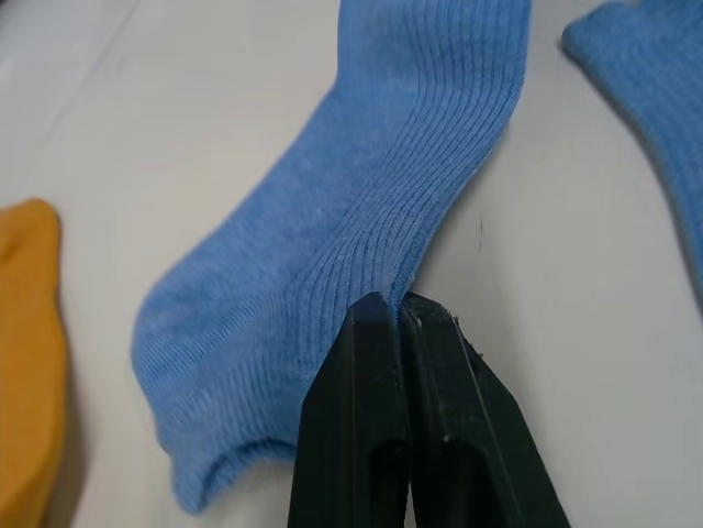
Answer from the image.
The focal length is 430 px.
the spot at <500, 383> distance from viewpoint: 7cm
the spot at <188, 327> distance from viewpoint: 12cm
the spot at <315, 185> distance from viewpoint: 14cm
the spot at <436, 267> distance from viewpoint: 11cm
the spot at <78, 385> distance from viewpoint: 13cm
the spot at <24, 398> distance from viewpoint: 13cm
